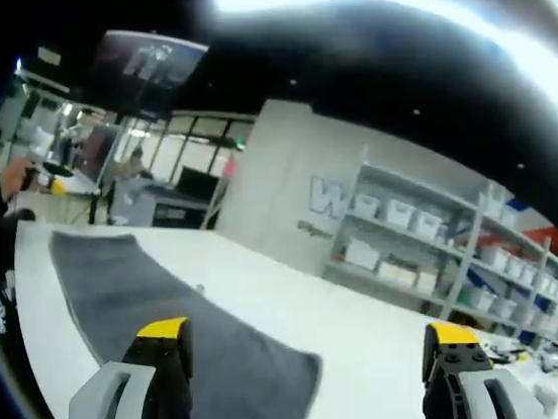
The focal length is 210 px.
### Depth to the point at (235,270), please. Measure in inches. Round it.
Roughly 31 in.

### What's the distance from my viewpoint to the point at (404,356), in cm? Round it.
Roughly 42 cm.

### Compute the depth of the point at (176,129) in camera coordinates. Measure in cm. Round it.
Roughly 462 cm.

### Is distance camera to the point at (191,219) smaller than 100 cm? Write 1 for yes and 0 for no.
0

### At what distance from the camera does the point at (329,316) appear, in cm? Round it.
Roughly 63 cm.

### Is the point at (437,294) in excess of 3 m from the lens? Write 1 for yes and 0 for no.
0

